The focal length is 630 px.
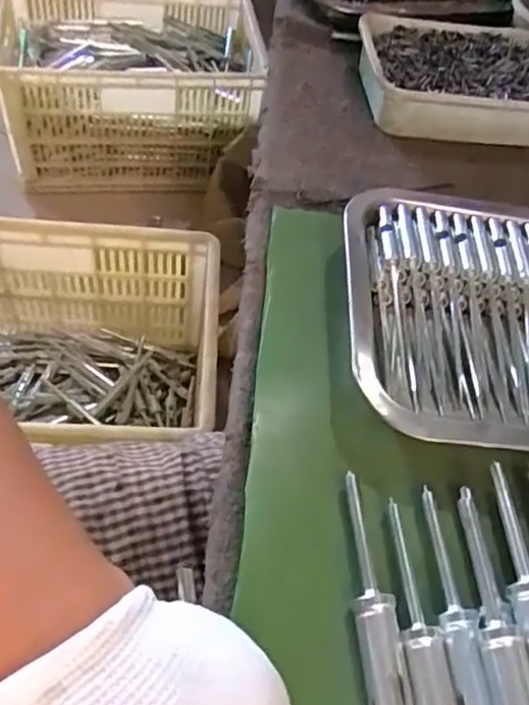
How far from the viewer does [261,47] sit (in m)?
1.12

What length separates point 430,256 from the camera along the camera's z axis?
1.265 feet

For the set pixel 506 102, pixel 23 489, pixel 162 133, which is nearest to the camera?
pixel 23 489

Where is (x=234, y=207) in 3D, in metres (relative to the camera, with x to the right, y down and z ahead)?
(-0.054, -0.269, 1.164)

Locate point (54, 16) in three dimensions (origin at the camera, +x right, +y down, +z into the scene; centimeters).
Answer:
(-38.3, -61.3, 115.1)

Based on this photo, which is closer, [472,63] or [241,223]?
[472,63]

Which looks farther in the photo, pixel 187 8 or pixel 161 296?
pixel 187 8

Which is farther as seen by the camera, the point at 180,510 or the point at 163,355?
the point at 163,355

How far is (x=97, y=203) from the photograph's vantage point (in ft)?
4.05

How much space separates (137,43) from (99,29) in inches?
2.87

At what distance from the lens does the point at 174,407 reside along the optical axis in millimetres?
950

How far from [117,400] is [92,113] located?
1.633 feet

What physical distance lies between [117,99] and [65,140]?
127 millimetres

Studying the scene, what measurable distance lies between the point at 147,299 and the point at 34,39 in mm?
597

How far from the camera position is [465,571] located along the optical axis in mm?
313

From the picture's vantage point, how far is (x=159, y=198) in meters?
1.22

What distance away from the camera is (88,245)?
32.80 inches

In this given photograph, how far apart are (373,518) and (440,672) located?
2.93 inches

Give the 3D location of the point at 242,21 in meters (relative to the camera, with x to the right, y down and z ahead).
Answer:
(-0.042, -0.626, 1.181)

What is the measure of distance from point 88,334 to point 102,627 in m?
0.79

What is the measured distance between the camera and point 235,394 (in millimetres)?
355

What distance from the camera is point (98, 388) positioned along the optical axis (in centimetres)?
94.1

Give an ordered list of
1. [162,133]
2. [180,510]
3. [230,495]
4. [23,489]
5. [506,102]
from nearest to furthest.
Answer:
[23,489] < [230,495] < [180,510] < [506,102] < [162,133]
